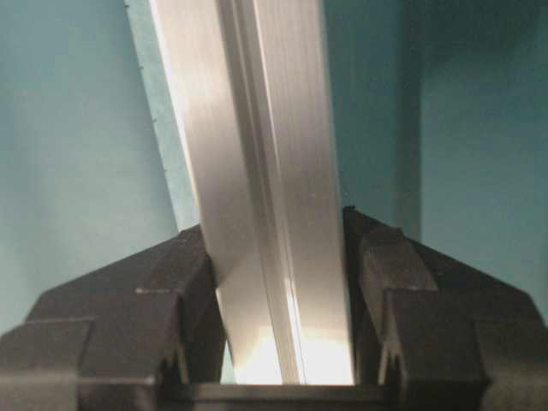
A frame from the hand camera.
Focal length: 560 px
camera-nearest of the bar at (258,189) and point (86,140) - The bar at (258,189).
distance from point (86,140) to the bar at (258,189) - 4.3 inches.
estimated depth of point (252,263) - 4.7 inches.
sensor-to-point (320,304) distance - 4.8 inches.
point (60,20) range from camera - 7.2 inches.
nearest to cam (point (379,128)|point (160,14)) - Point (160,14).
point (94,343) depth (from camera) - 3.1 inches.
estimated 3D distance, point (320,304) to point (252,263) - 0.7 inches.
